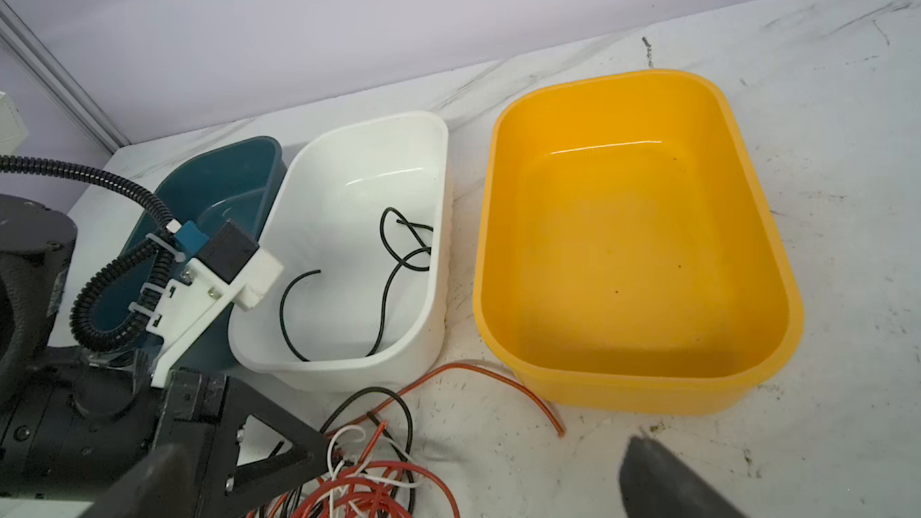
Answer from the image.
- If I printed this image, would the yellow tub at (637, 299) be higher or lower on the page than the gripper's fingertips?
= higher
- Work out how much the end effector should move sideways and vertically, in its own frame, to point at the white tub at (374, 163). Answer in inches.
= left by 0.9, down by 3.7
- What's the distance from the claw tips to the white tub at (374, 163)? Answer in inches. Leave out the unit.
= 15.6
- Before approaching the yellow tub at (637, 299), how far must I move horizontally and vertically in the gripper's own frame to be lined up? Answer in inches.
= right by 6.5, down by 4.3
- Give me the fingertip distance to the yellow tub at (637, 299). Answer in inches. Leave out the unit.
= 10.8
